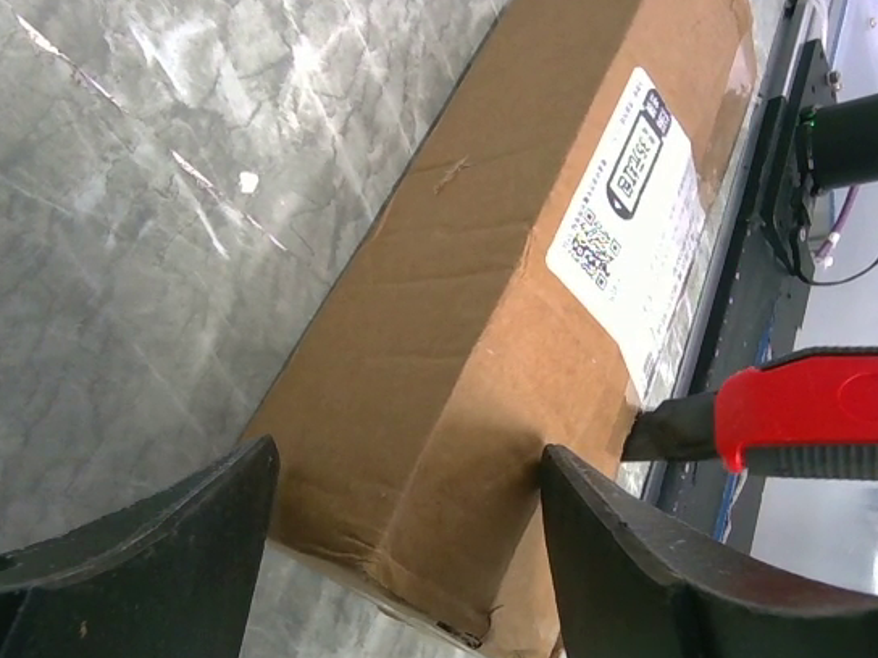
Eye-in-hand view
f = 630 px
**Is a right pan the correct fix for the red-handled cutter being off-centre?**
yes

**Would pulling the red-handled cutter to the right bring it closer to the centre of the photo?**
no

